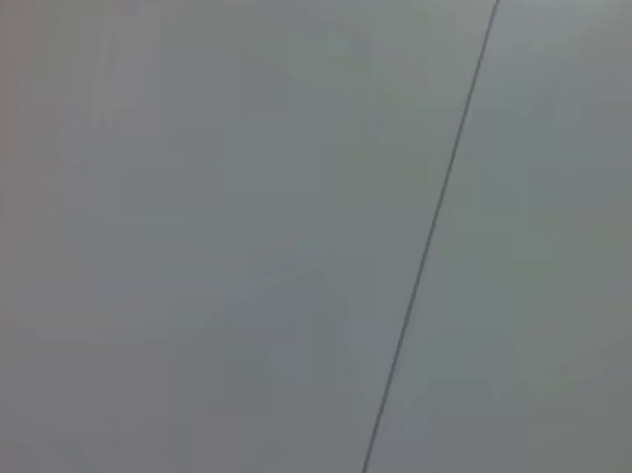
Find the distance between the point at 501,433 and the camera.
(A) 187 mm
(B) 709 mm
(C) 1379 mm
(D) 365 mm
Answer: (B)
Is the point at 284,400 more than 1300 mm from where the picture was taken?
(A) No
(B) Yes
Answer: (A)
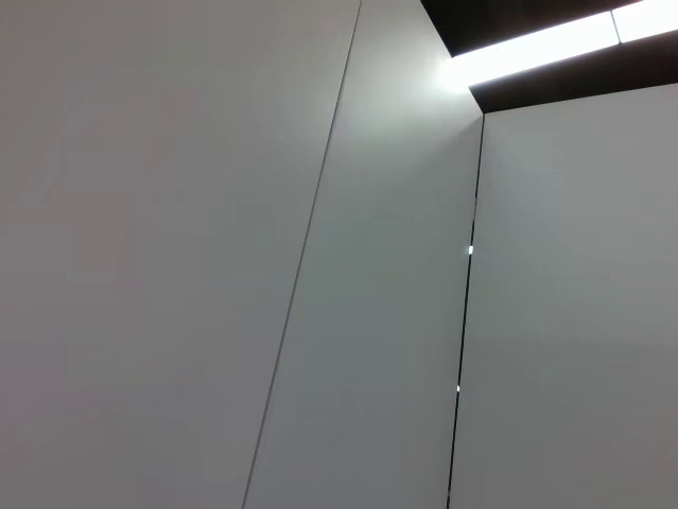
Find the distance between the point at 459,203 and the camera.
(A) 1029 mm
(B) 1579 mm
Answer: (A)
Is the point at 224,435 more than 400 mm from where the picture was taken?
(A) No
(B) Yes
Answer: (B)
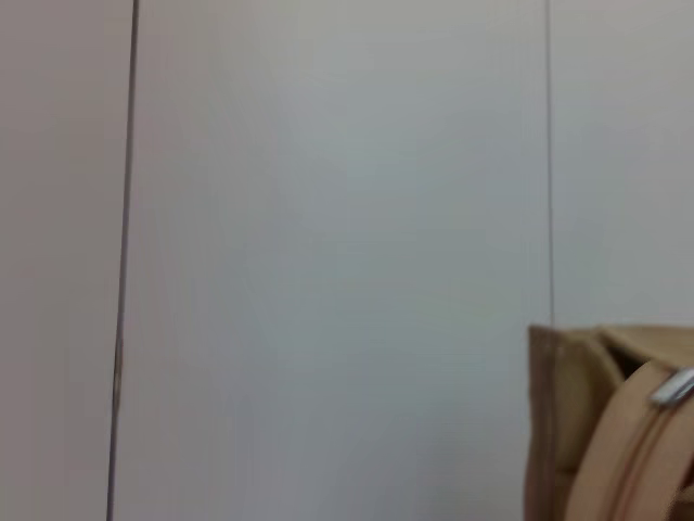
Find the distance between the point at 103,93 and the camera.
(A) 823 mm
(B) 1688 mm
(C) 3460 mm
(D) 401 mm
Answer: (D)
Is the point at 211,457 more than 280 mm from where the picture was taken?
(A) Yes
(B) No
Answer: (A)
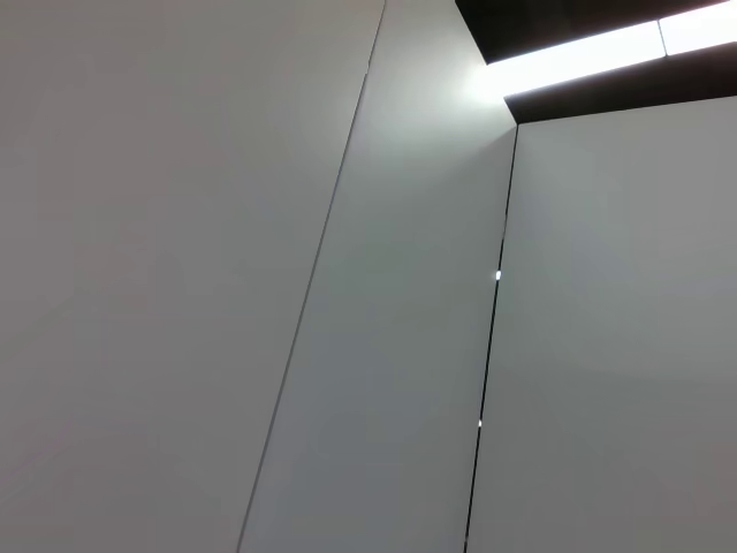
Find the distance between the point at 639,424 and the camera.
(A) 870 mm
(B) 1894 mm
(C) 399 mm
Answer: (A)
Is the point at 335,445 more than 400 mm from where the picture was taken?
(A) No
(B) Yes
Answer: (B)
